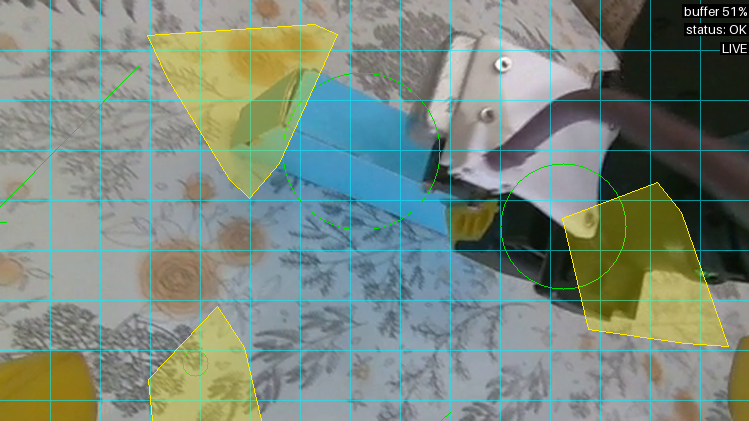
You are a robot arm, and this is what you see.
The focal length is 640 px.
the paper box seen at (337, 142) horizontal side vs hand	left
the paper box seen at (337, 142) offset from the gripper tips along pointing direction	22.5 cm
